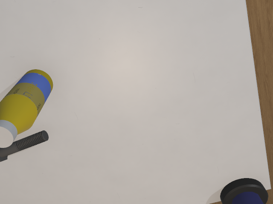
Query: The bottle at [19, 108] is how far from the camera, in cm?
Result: Roughly 30.5 cm from the viewpoint.
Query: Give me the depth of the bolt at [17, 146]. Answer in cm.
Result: Approximately 44.1 cm.
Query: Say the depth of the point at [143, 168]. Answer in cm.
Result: Around 50.9 cm.
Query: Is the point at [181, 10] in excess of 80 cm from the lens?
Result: No.
